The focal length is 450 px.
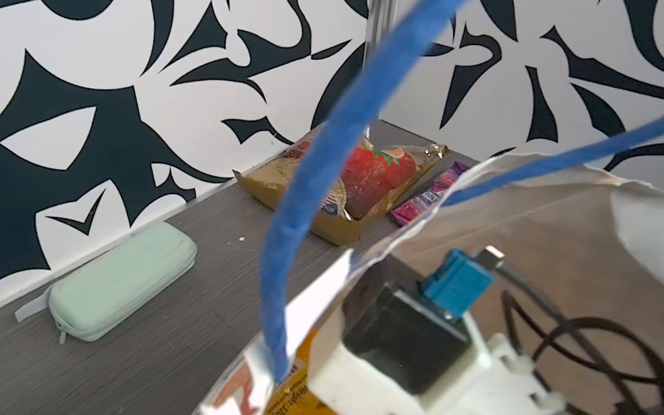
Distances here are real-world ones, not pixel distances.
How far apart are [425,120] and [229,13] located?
1.406ft

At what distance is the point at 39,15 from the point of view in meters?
0.431

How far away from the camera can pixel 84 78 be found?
1.612ft

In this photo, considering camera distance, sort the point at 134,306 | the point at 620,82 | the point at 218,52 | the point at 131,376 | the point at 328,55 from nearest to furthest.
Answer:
the point at 131,376
the point at 134,306
the point at 218,52
the point at 620,82
the point at 328,55

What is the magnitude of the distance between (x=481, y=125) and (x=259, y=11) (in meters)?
0.417

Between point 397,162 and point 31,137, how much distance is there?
46.4 centimetres

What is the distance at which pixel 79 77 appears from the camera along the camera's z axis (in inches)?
19.19

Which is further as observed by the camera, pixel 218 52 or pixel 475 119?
pixel 475 119

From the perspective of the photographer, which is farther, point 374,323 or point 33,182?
point 33,182

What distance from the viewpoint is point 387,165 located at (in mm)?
628

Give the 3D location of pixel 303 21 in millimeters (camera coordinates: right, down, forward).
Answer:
(-52, -279, 745)

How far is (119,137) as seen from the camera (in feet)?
1.826

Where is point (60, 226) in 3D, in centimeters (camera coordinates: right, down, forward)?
(-35.6, 2.2, 52.9)

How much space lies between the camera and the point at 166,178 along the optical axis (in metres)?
0.637

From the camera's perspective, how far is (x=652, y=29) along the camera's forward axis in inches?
25.92

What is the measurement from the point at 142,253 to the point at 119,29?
25.3 centimetres

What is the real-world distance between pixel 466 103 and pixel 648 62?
0.780 feet

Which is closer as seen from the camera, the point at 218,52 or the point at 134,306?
the point at 134,306

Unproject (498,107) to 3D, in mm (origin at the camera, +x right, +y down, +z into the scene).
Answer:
(253, -148, 814)

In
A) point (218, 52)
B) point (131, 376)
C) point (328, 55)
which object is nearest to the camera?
point (131, 376)

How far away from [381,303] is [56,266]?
1.823 feet

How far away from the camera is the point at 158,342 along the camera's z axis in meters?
0.458

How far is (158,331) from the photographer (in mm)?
468
